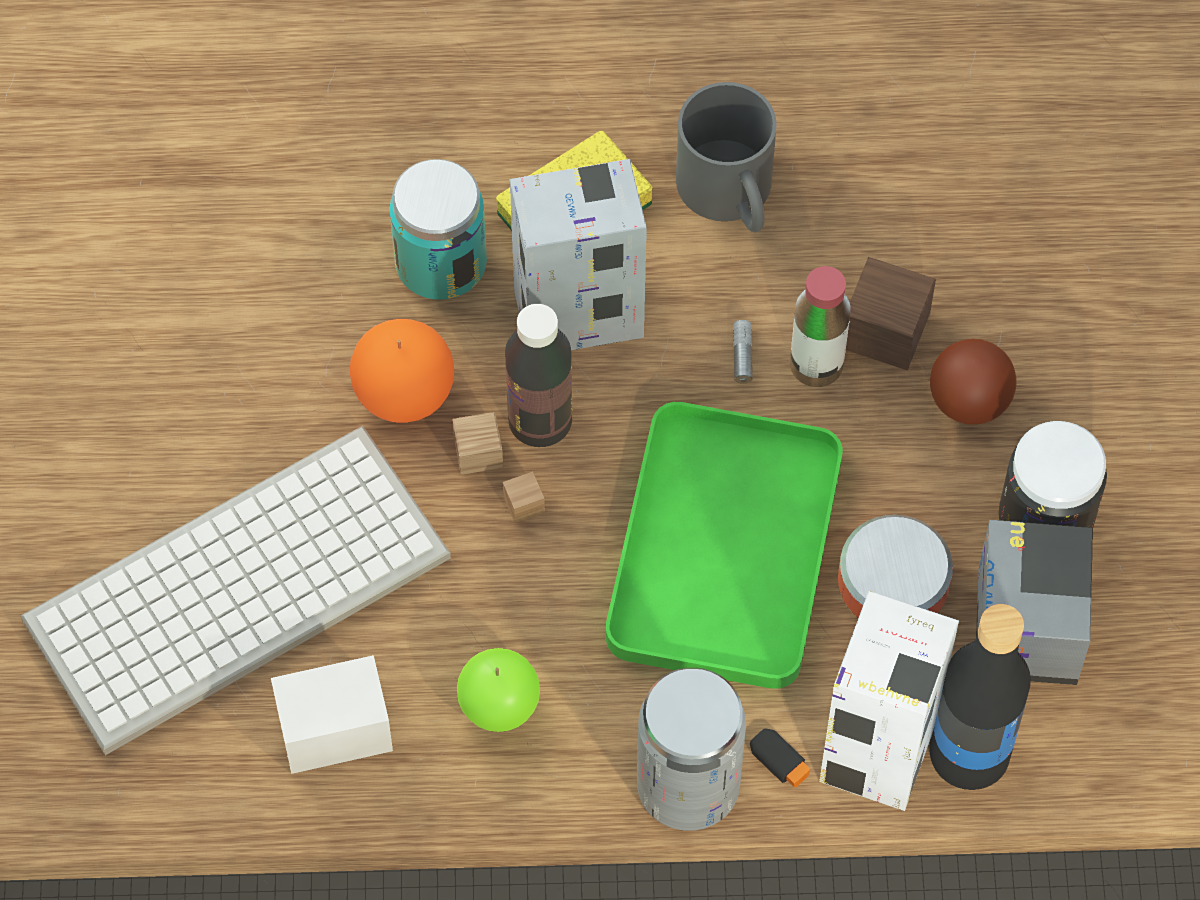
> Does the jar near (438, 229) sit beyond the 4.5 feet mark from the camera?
Yes.
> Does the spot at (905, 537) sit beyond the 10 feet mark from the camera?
No.
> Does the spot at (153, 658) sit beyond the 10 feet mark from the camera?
No.
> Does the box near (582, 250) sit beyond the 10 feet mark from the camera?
No.
